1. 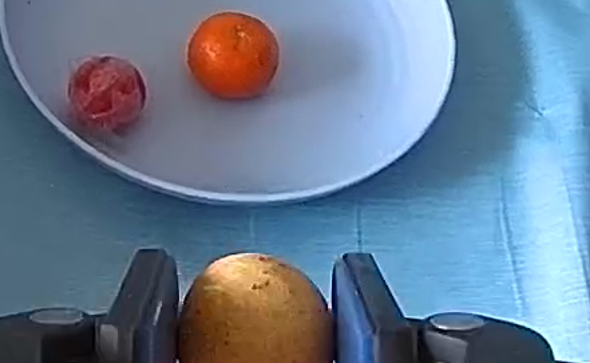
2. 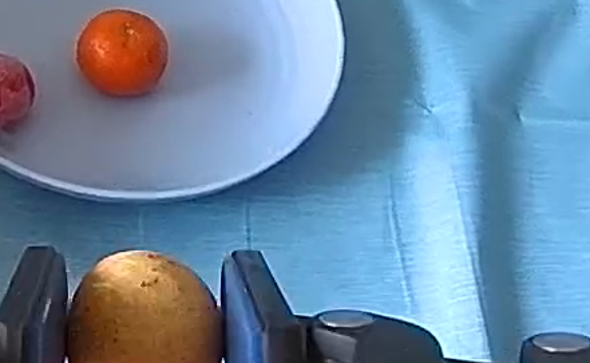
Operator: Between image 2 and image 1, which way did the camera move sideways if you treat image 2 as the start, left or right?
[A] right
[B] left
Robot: B
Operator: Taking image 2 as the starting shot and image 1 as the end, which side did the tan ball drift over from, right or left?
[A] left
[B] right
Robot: A
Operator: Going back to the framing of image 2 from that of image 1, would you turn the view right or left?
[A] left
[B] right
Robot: B
